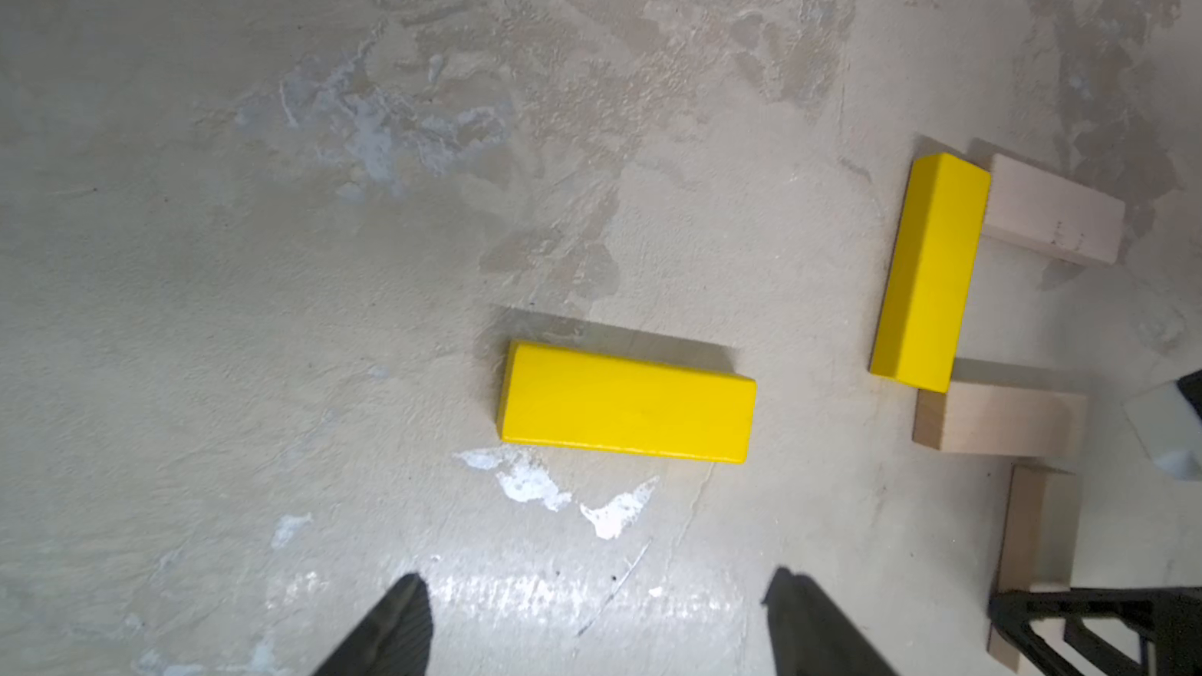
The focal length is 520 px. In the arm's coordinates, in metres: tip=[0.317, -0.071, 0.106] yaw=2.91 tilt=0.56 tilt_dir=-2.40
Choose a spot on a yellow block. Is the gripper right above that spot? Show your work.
Yellow block: pixel (581, 400)
Spot straight below the gripper: (530, 459)
Gap right in the image ≈ 0.014 m
Gap up in the image ≈ 0.022 m
Image right, in the arm's axes = (cos(yaw), sin(yaw)) = (cos(2.91), sin(2.91)) = (-0.973, 0.230)
Image up, in the arm's axes = (-sin(yaw), cos(yaw)) = (-0.230, -0.973)
Move = gap right × image right + gap up × image up = 0.014 × (-0.973, 0.230) + 0.022 × (-0.230, -0.973) = (-0.019, -0.018) m
Target = tip + move = (0.317, -0.071) + (-0.019, -0.018) = (0.298, -0.089) m
Length of the move = √((-0.019)² + (-0.018)²) = 0.026 m
Lined up (within 0.02 m)? 0.026 ≥ 0.02, so no
